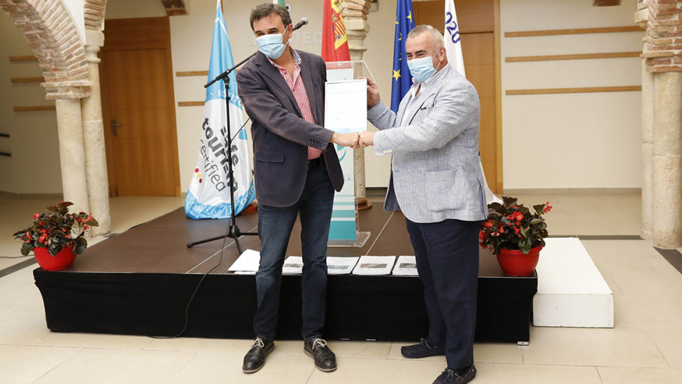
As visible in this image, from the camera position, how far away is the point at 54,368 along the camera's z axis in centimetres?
357

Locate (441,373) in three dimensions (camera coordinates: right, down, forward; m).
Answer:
(0.48, 0.86, 3.22)

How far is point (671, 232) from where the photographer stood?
5707 mm

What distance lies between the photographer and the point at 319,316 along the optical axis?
11.6 ft

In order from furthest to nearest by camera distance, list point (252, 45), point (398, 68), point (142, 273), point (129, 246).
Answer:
1. point (252, 45)
2. point (398, 68)
3. point (129, 246)
4. point (142, 273)

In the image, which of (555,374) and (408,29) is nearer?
(555,374)

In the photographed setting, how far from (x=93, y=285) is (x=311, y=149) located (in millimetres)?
1648

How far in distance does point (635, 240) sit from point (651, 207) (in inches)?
12.5

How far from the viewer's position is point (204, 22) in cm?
902

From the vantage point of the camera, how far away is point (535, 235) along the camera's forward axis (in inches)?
141

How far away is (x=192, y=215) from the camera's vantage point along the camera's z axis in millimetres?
5918

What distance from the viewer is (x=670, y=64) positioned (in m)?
5.58

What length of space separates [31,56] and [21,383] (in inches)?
281

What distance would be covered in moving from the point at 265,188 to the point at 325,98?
0.52 meters

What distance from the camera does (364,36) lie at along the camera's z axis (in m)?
6.75

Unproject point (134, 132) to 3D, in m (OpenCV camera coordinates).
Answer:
(-2.91, -0.83, 9.58)

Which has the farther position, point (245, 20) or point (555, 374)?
point (245, 20)

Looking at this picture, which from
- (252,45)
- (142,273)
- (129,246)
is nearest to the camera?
(142,273)

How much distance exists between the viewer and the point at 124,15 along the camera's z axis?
928 cm

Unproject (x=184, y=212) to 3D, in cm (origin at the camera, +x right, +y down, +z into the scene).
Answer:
(-140, 18, 610)

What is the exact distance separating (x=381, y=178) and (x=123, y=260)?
16.3 feet

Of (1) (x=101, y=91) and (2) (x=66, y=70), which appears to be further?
(1) (x=101, y=91)

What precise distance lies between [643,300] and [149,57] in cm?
723
